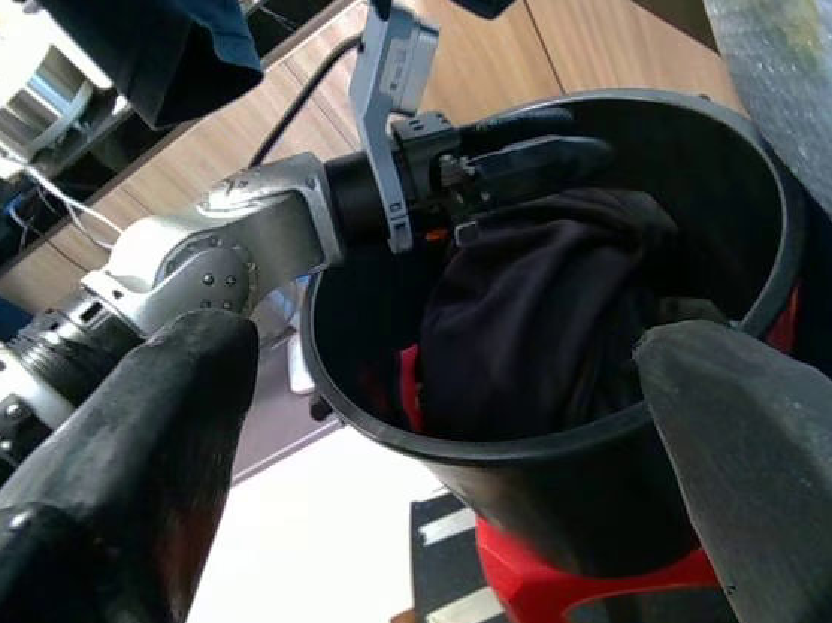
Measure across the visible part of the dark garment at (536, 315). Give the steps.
True span ≈ 16.4 cm
Endpoints: (424, 315), (657, 315)
Span in the image = 657 - 424 = 233 px
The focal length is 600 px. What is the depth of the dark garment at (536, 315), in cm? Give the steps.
Distance = focal length * true span / span in the image = 600 * 16.4 / 233 = 42.2 cm
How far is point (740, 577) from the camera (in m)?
0.074
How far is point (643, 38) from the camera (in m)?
0.768
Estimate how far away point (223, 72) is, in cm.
55.2
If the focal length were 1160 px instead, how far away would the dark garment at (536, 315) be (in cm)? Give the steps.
Distance = focal length * true span / span in the image = 1160 * 16.4 / 233 = 81.6 cm
